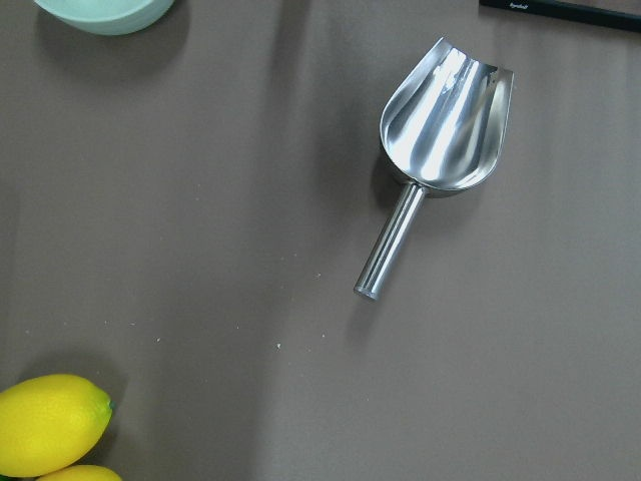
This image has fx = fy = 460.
Input: I want to know how far the surface at (68, 343) is from the camera. Report lengths in millimeters. No need to be exact.
Output: about 373 millimetres
Input: How far does the camera sit from the surface at (165, 152)? Report lengths in millimeters. No need to be exact.
Output: about 395 millimetres
Input: The surface at (568, 126) — depth? Report lengths in millimeters. No need to be exact.
Output: about 403 millimetres
Input: What depth would a depth sensor at the camera report for the surface at (281, 45)? Report lengths in millimeters. No need to be exact.
Output: about 410 millimetres
Input: Tell me how far into the scene the surface at (584, 116) sits, measured from the camera. Report lengths in millimeters. No need to be exact.
Output: about 404 millimetres
Input: I want to know how far the surface at (254, 412) is from the surface at (281, 45). Report lengths in millimeters. No need to be exact.
Output: about 312 millimetres
Input: From this vantage point, how far off is the surface at (254, 412)? Report lengths in millimeters. No need to be exact.
Output: about 368 millimetres
